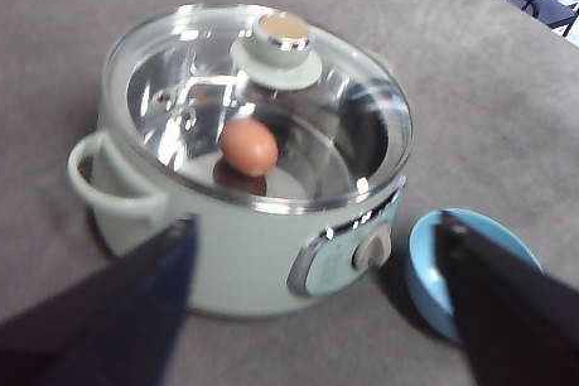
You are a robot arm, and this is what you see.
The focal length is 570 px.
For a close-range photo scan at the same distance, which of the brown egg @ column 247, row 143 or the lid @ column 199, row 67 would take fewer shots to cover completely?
the brown egg
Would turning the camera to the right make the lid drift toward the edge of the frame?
yes
